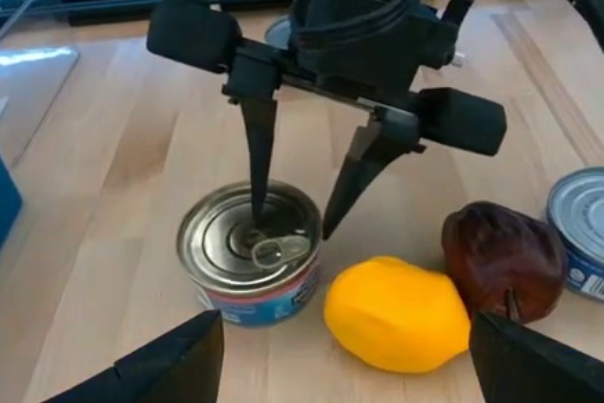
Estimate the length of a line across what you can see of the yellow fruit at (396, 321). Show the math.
Actual size ≈ 5.8 cm
Edges: (381, 368), (415, 267)
Apparent size = √((415 − 381)² + (368 − 267)²) = 107 px
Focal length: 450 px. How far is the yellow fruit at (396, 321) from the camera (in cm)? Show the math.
Distance from the camera = focal length × actual size / apparent size = 450 × 5.8 / 107 = 24.4 cm
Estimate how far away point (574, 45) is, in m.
0.480
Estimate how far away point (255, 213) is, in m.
0.275
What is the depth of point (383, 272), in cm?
24.5
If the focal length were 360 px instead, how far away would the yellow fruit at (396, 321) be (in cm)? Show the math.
Distance from the camera = focal length × actual size / apparent size = 360 × 5.8 / 107 = 19.5 cm
